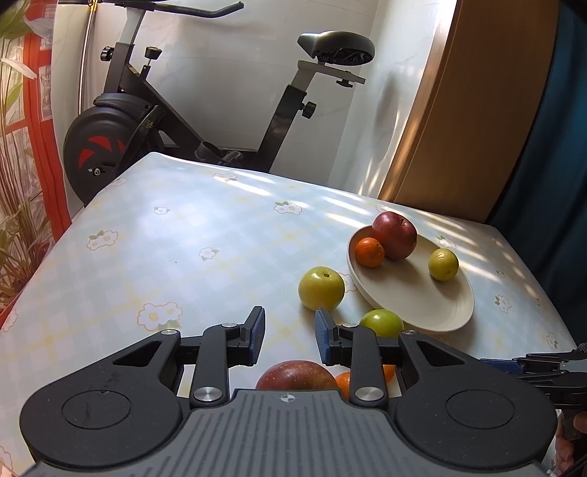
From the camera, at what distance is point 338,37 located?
0.51 meters

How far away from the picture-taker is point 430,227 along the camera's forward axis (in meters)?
0.49

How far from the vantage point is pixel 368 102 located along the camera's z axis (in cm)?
79.5

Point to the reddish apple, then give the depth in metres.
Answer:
[297, 374], 0.168 metres

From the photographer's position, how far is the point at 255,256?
0.33 meters

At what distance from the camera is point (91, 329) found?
0.20 metres

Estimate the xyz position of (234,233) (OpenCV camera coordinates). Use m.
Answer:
(-0.072, -0.019, 0.357)

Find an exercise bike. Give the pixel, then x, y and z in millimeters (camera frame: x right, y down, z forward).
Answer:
(154, 121), at (-419, -393, 712)

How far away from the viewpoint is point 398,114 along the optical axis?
0.58 m

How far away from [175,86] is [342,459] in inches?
47.65

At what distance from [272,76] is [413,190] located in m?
0.73

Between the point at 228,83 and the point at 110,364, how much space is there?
111.3 centimetres

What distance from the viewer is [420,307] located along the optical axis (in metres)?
0.31

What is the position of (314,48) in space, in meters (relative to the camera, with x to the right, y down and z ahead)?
(0.063, -0.495, 0.548)

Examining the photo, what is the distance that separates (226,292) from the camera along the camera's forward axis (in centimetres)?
28.0

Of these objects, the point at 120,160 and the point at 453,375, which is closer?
the point at 453,375

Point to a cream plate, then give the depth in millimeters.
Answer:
(422,305), 317 millimeters

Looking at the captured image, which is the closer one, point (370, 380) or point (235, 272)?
point (370, 380)

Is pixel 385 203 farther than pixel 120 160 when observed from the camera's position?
No

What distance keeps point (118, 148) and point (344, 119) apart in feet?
2.86
